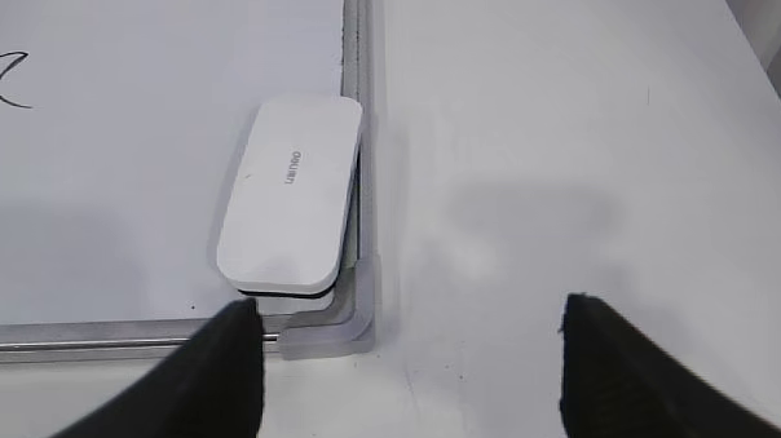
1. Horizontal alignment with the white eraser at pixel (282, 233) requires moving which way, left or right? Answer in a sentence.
In the photo, the white eraser at pixel (282, 233) is found to the left of the gripper.
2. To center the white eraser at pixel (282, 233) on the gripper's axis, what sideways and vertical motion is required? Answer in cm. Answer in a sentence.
Move the gripper 6.2 cm to the left and 7.5 cm down.
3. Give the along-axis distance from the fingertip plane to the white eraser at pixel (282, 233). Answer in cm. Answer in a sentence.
Measured along the approach axis, the fingertips are short of the white eraser at pixel (282, 233) by 19.1 cm.
